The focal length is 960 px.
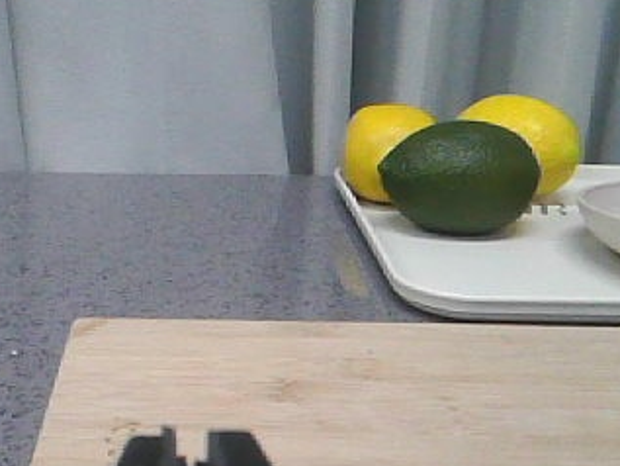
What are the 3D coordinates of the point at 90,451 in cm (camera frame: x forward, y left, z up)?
(27.8, 6.4, -6.5)

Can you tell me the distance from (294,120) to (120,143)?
124mm

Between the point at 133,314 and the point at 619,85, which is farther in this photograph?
the point at 619,85

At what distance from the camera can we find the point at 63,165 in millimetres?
653

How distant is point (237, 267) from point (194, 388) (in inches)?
6.71

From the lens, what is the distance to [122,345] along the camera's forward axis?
35.2 cm

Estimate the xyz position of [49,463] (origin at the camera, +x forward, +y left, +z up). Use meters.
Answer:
(0.270, 0.075, -0.066)

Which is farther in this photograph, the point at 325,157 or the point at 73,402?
the point at 325,157

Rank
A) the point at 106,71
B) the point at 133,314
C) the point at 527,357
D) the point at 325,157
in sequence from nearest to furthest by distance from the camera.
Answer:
the point at 527,357 → the point at 133,314 → the point at 106,71 → the point at 325,157

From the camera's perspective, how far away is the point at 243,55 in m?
0.651

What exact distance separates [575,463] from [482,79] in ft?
1.560

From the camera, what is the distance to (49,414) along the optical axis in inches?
11.71

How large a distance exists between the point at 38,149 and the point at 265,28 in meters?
0.174

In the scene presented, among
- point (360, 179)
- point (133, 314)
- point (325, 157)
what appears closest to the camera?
point (133, 314)

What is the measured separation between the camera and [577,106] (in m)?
0.710

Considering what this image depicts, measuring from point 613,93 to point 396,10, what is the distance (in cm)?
17.1

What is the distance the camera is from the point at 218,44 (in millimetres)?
645

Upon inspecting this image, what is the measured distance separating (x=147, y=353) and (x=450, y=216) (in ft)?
0.782

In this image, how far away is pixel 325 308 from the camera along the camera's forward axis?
44.3cm

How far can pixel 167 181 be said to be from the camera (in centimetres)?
64.6

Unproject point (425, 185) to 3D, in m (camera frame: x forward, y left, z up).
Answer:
(0.532, -0.061, 0.025)

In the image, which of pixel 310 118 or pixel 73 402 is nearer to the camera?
pixel 73 402

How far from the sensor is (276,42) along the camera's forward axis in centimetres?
66.2
